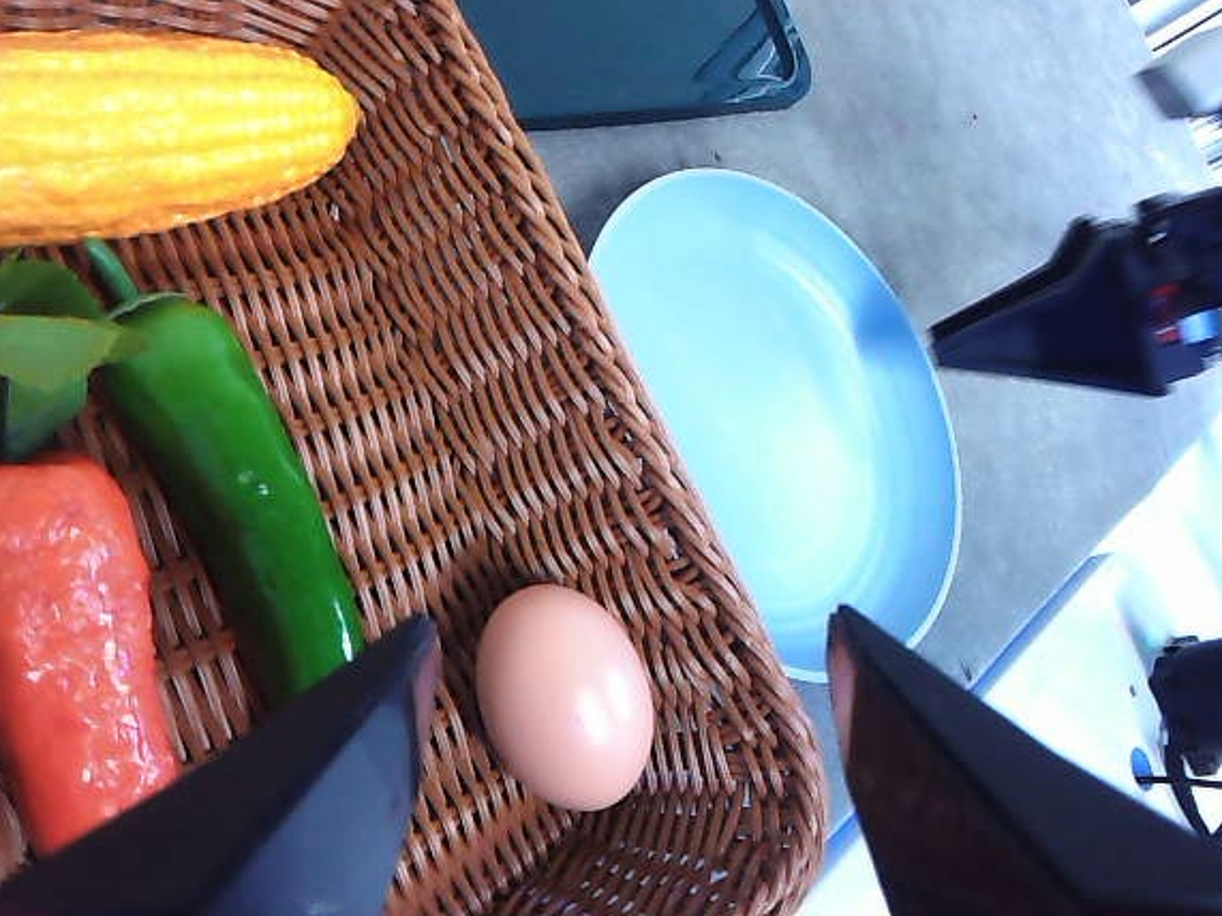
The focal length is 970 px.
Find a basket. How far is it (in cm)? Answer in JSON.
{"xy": [640, 529], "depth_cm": 27.5}
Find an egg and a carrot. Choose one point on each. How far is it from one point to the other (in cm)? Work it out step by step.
Egg: at (566, 698), depth: about 24.6 cm
Carrot: at (50, 640), depth: about 18.5 cm
Gap across the image: about 9.7 cm
Depth gap = 24.6 - 18.5 = 6.1 cm
Straight-line distance = sqrt(gap across the image^2 + depth gap^2) = sqrt(9.7^2 + 6.1^2) = 11.5 cm
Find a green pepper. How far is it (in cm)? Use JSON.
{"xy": [234, 491], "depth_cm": 22.0}
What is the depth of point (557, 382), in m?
0.279
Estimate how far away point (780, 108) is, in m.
0.477
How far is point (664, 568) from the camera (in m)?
0.275
